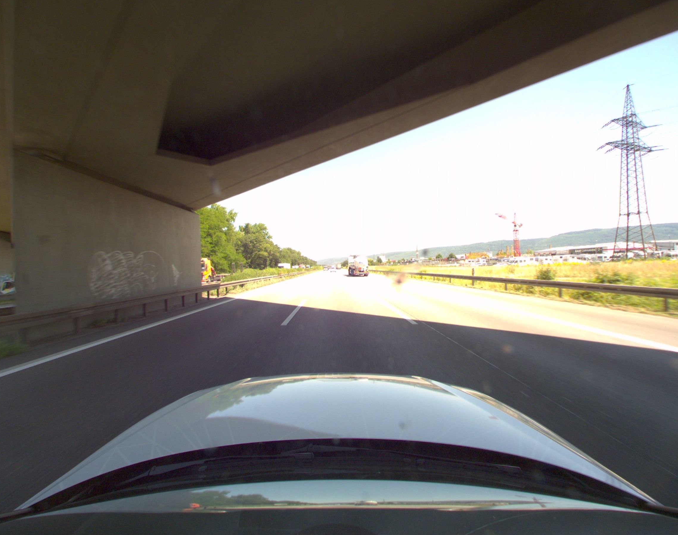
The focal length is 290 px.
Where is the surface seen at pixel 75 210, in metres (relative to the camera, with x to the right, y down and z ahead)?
(-7.55, -1.62, 7.92)

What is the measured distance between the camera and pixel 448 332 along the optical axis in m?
6.61

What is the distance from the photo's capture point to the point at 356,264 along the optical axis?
43.9m

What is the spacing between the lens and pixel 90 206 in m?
8.45

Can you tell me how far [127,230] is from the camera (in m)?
10.0

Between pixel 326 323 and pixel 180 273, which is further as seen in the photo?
pixel 180 273

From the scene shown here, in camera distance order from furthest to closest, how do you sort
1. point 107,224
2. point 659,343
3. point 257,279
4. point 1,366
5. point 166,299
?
point 257,279 → point 166,299 → point 107,224 → point 659,343 → point 1,366

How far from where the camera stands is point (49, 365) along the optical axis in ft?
14.4

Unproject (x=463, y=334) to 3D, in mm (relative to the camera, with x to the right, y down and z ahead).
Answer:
(2696, 1435, 6380)

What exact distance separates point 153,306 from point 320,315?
24.2ft

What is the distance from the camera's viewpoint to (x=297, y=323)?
25.3 ft

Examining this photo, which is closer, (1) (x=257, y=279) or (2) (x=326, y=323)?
(2) (x=326, y=323)

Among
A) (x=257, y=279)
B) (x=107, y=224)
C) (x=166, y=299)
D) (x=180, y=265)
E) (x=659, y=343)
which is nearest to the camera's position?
(x=659, y=343)

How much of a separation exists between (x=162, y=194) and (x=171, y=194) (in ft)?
1.52

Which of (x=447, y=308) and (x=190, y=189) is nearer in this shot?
(x=447, y=308)

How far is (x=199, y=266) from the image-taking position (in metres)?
15.4

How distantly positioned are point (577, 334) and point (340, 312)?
5.92 m

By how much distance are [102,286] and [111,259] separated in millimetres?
955

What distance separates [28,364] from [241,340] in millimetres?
3307

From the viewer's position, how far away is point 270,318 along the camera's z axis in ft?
28.1

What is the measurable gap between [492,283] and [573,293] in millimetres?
6304

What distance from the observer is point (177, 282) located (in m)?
13.3

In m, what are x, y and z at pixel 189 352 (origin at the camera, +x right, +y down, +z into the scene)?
(-2.74, 1.54, 5.14)
